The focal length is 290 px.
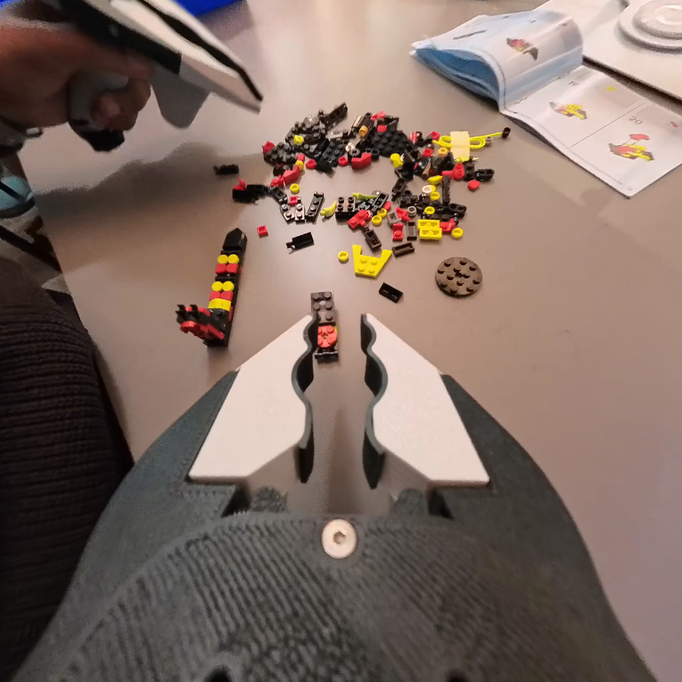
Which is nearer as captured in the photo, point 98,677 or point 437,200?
point 98,677

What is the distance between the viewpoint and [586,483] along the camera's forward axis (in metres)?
0.16

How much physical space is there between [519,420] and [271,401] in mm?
157

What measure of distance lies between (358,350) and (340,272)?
6.5 cm

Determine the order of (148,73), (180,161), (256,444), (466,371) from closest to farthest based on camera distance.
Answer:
1. (256,444)
2. (466,371)
3. (148,73)
4. (180,161)

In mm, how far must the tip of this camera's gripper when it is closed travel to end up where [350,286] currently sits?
68

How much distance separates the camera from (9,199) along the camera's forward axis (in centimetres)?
130.0

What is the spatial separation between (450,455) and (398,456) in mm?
12

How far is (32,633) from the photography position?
0.424 ft

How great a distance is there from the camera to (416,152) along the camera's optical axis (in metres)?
0.24

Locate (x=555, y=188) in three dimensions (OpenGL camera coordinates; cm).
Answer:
(17.2, 12.3, -23.0)

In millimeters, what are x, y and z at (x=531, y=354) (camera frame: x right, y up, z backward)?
(123, -9, -185)

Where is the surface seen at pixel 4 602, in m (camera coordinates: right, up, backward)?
(-0.150, -0.116, -0.127)

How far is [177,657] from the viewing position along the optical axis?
38 mm

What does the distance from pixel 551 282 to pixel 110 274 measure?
13.49 inches

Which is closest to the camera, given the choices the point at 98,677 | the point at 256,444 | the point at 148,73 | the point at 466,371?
the point at 98,677

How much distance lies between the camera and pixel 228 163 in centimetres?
27.5

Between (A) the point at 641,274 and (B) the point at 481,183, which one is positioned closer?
(A) the point at 641,274

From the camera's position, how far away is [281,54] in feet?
1.09

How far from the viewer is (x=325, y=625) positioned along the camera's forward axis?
41 mm

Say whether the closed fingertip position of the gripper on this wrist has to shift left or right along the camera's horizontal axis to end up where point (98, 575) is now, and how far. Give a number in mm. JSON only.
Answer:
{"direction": "left", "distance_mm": 41}

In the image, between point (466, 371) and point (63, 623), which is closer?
point (63, 623)

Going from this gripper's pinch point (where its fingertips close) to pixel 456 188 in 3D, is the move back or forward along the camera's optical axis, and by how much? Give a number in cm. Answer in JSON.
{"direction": "forward", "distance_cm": 8.7}

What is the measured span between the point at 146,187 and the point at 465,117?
12.17 inches

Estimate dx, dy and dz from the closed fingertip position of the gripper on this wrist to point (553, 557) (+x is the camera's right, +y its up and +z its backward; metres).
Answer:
(0.038, -0.053, 0.102)

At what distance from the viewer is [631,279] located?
0.20 metres

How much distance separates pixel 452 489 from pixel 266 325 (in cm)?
17.3
